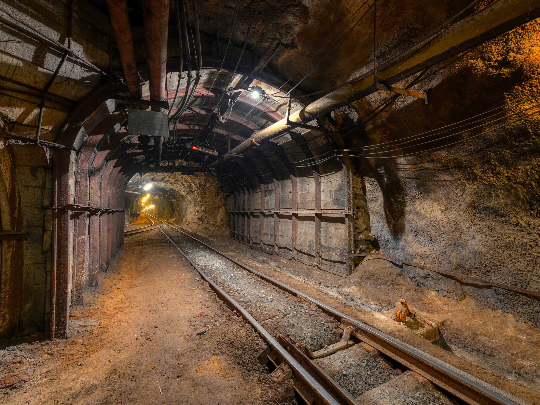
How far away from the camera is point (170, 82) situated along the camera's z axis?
6.07 meters

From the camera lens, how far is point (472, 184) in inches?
184

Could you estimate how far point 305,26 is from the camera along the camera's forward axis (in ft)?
19.2

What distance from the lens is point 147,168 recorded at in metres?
15.3

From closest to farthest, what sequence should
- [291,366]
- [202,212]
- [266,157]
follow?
[291,366], [266,157], [202,212]

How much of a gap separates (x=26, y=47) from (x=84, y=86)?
90 centimetres

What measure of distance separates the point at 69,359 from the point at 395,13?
8567 mm

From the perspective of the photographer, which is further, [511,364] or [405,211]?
[405,211]

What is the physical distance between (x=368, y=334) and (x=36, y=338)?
219 inches

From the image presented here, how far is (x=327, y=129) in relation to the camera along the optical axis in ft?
23.0

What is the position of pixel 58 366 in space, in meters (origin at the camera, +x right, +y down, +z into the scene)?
(-3.04, 2.37, 3.60)

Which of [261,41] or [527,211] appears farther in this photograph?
[261,41]

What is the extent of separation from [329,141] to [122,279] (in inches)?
316

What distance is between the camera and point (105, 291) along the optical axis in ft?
22.1

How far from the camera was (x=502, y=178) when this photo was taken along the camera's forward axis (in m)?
4.22

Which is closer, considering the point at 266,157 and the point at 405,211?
the point at 405,211

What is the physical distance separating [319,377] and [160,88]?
5.62 m

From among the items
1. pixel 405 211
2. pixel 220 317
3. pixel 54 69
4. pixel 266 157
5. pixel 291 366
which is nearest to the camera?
pixel 291 366

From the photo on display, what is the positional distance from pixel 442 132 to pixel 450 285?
339 centimetres

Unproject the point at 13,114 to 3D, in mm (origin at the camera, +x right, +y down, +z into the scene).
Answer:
(-3855, -1321, 3786)

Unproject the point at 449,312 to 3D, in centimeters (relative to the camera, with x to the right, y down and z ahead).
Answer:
(383, 233, 486)

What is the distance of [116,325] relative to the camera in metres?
4.91

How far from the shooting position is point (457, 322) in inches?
180
